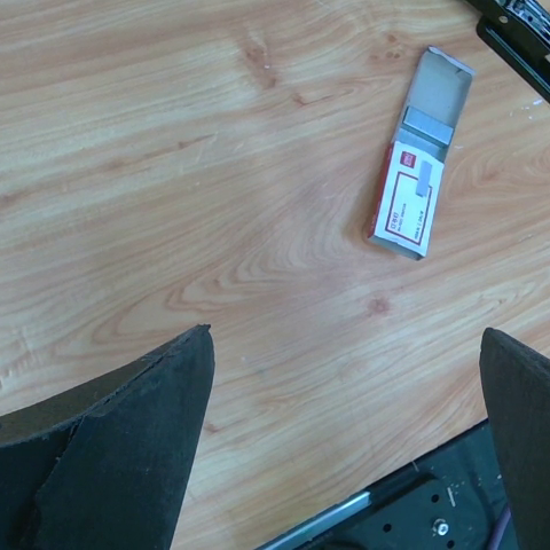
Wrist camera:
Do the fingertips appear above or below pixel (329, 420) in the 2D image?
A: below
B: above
B
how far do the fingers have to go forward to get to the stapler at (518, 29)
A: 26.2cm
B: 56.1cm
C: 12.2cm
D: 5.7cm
A
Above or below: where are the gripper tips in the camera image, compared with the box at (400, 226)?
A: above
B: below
B
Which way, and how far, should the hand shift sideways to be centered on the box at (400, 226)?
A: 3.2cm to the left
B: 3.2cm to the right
B
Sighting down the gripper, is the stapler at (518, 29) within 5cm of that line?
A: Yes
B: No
B
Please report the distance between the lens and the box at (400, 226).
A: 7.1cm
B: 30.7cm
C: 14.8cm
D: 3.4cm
B
